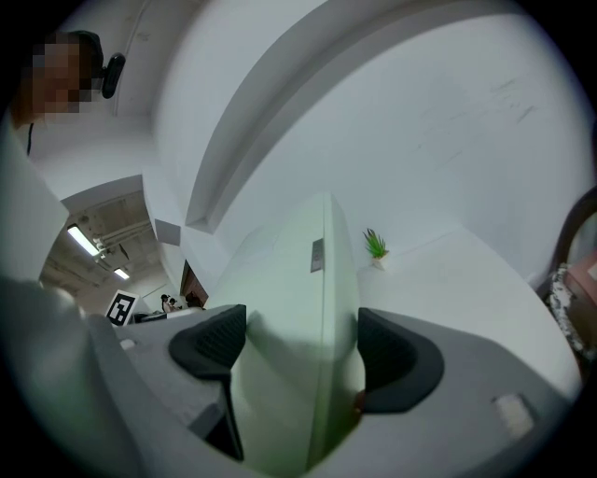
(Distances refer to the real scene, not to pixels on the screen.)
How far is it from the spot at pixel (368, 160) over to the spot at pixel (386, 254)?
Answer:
286 mm or so.
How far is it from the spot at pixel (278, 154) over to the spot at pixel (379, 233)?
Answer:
469 mm or so.
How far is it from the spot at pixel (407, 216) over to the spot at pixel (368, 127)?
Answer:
283 mm or so.
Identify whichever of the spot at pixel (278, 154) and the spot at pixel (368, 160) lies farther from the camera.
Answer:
I'd go with the spot at pixel (278, 154).
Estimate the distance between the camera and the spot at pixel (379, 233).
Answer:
The spot at pixel (379, 233) sits about 415 mm away.
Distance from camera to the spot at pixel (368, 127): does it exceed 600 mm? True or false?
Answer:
false
